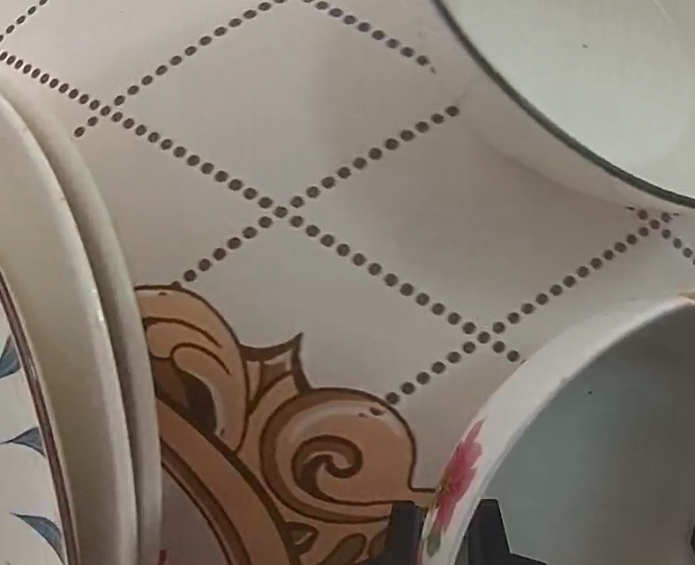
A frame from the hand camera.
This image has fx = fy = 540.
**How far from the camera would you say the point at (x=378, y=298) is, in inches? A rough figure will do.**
5in or so.

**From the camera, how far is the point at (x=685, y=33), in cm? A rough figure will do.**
About 14cm.

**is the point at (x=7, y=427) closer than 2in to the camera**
No.

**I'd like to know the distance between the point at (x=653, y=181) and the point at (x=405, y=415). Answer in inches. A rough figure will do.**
Just about 4in.

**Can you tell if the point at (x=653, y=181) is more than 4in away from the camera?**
Yes.

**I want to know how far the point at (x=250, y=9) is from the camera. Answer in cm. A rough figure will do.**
The depth is 14cm.

